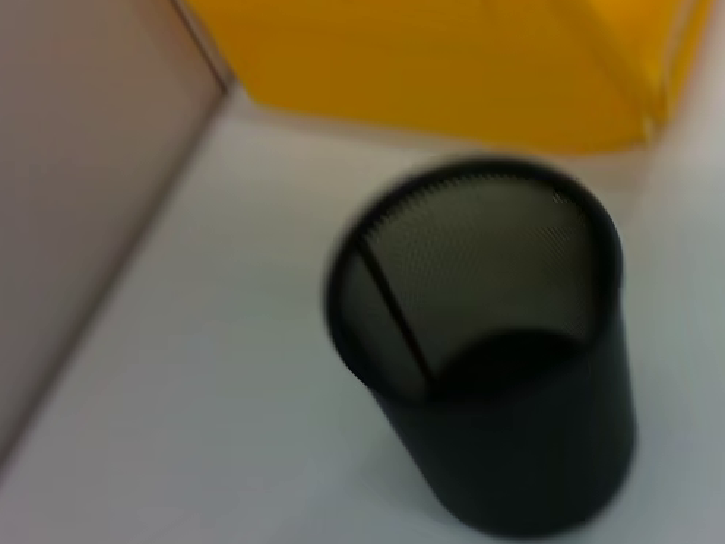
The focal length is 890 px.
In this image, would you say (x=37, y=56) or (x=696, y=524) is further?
(x=37, y=56)

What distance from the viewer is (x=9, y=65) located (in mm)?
360

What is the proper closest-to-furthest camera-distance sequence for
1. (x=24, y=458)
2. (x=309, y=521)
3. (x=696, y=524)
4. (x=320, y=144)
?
(x=696, y=524), (x=309, y=521), (x=24, y=458), (x=320, y=144)

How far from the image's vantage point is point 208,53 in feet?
1.533

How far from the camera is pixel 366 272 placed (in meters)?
0.277

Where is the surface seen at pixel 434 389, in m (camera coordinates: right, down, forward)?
(0.028, 0.045, 0.338)

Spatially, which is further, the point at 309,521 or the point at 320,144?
the point at 320,144

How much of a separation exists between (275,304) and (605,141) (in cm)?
15.7

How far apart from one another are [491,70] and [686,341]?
0.128 m

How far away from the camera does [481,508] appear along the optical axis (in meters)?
0.288

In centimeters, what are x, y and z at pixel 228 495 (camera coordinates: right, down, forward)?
(-5.2, 8.8, 34.8)

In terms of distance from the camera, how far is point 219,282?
41.1cm

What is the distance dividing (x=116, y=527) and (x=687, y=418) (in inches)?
8.75

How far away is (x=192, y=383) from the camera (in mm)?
384

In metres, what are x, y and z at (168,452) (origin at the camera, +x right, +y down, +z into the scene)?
(-0.080, 0.075, 0.368)

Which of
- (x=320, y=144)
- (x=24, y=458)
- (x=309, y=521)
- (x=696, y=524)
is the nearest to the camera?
(x=696, y=524)

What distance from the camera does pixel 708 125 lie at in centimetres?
37.7

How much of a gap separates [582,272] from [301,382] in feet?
0.445

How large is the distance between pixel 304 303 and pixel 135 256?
0.326 feet

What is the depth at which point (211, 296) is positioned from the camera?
40.8cm

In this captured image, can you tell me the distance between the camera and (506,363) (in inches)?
13.20

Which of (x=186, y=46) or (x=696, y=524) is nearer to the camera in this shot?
(x=696, y=524)

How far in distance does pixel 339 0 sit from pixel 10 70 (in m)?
0.133
